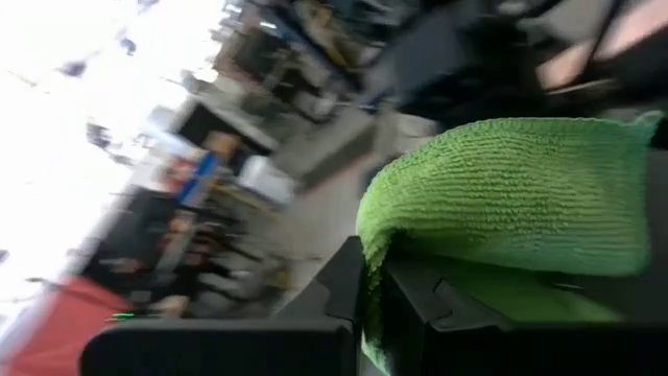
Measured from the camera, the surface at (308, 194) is 4253 millimetres away.
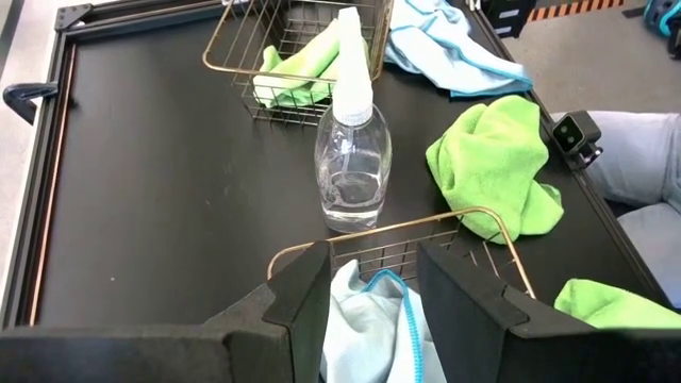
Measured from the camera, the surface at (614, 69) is 1689 millimetres away.
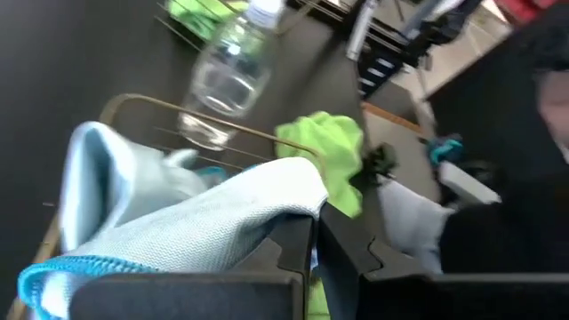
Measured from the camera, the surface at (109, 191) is 207 millimetres away.
